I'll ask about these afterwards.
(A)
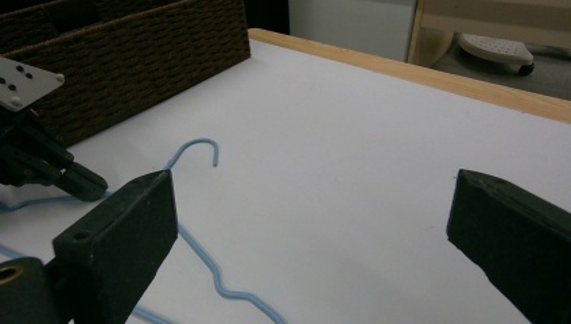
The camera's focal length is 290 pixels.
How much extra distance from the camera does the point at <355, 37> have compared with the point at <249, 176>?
about 1163mm

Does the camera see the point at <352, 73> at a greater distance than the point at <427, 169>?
yes

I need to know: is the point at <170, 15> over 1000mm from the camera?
no

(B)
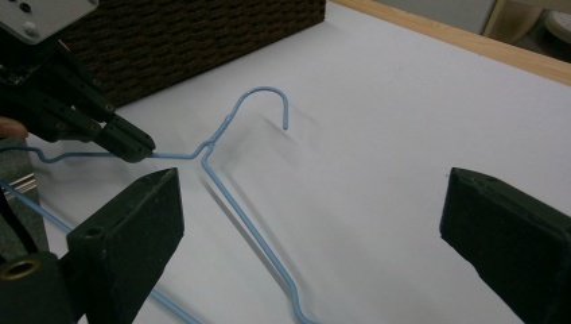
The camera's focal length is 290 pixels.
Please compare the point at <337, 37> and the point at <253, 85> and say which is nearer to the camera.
the point at <253, 85>

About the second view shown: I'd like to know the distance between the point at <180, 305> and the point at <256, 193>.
about 98mm

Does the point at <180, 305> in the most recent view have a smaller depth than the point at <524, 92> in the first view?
yes

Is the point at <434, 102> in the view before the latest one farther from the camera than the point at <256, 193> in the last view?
yes

